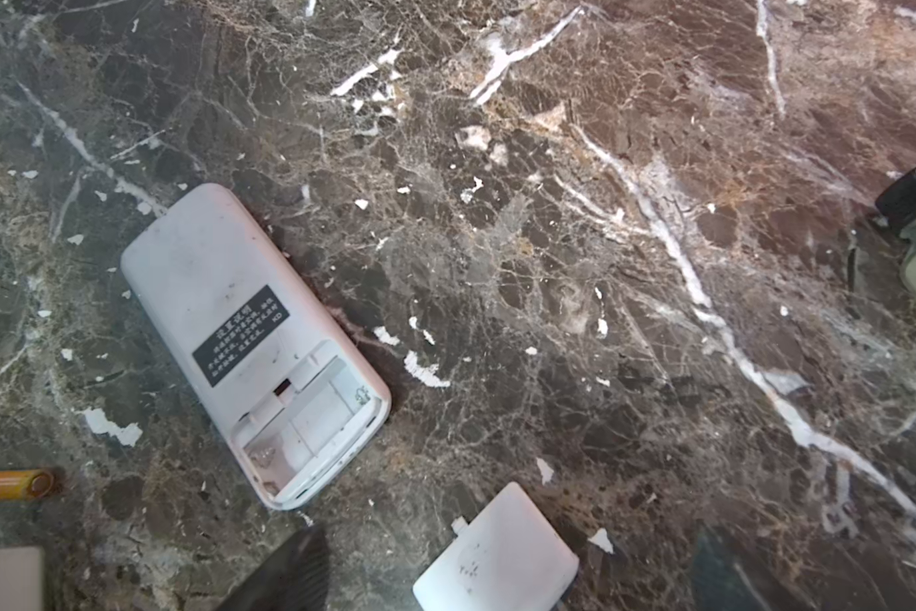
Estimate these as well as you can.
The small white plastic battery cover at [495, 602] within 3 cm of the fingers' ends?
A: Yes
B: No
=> B
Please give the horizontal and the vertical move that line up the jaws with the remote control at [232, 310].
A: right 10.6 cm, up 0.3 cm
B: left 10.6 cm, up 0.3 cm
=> B
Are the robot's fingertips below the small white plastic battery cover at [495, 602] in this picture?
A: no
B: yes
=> A
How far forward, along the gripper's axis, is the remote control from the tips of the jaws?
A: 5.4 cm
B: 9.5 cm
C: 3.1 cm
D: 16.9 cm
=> B
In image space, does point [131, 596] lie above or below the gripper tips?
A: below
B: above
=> A
